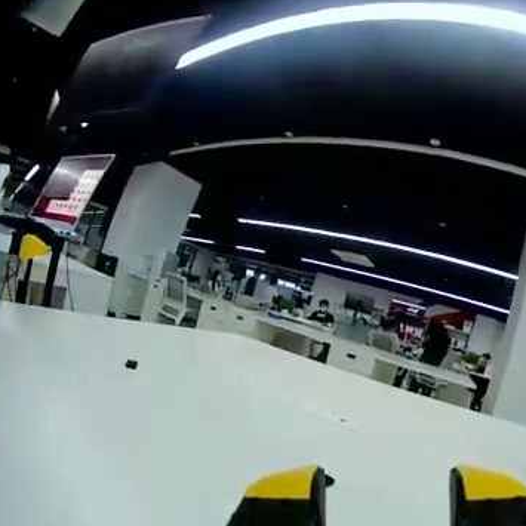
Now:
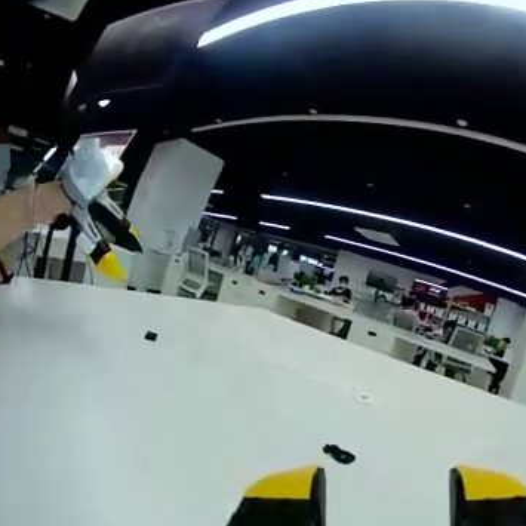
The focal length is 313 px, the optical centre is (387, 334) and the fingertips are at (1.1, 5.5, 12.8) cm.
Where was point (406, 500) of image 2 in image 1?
[393, 514]
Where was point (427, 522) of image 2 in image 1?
out of view
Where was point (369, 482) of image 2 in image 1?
[355, 499]
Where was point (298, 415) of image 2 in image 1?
[280, 435]
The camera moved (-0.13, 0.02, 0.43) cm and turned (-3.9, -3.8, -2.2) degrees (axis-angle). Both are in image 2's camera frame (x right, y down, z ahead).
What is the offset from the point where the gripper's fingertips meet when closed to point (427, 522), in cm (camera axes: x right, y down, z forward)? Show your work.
Same point in image 1: out of view, so can't triangulate
Depth ~ 22.3 cm
Right of the camera ~ 3.3 cm
Down from the camera ~ 15.6 cm
Offset = (right, down, depth) - fingertips = (3.3, 15.6, 22.3) - (1.1, 5.5, 12.8) = (2.2, 10.1, 9.5) cm
Would closing now pinch that exact spot? no
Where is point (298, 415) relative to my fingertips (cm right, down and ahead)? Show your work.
Same point in image 1: (280, 435)
Lens distortion: too large to triangulate
Depth ~ 35.8 cm
Right of the camera ~ -10.7 cm
Down from the camera ~ 9.9 cm
Offset = (right, down, depth) - fingertips = (-10.7, 9.9, 35.8) - (1.1, 5.5, 12.8) = (-11.8, 4.4, 23.0) cm
Would closing now pinch that exact spot? no
